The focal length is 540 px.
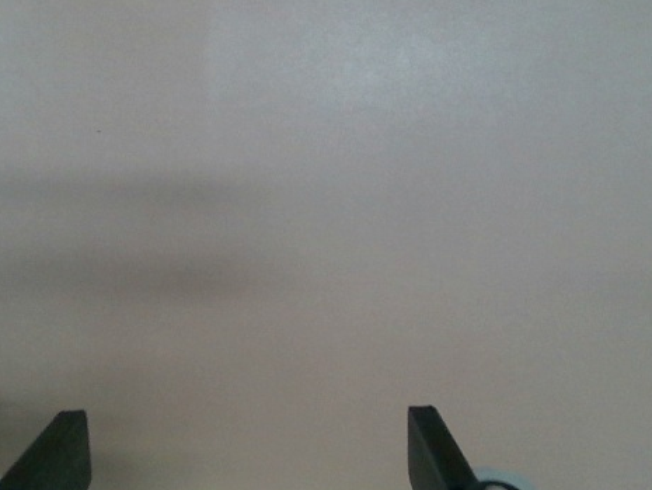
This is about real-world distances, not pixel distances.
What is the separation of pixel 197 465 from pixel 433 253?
0.375 meters

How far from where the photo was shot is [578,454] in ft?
2.248

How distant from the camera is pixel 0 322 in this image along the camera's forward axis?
0.588 meters

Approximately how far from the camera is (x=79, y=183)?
55.8cm

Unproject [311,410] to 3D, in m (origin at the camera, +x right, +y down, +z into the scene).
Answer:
(-0.017, 0.193, 0.644)

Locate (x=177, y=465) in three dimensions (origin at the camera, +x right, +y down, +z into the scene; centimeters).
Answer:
(-17.8, 26.3, 64.9)

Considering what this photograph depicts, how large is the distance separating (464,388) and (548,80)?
0.354m

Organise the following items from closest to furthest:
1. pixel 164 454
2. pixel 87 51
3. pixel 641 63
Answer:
1. pixel 87 51
2. pixel 641 63
3. pixel 164 454

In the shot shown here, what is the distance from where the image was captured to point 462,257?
0.613 metres

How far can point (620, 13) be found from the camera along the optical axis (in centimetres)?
56.1

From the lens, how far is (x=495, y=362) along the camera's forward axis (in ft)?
2.123

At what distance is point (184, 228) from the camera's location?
1.901 feet

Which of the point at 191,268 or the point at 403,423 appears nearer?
the point at 191,268

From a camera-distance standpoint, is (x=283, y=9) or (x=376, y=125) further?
(x=376, y=125)

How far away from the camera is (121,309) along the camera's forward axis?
59.6cm

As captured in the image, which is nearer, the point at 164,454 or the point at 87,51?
the point at 87,51

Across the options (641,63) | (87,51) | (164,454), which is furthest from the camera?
(164,454)

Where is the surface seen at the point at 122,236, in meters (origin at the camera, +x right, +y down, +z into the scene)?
(-0.221, -0.009, 0.576)

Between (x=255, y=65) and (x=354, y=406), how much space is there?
399 mm

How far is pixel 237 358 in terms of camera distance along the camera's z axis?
0.621 metres

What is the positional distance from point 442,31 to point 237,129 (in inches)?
9.16

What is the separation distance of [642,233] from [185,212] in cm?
50.3

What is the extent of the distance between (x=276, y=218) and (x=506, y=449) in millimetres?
394
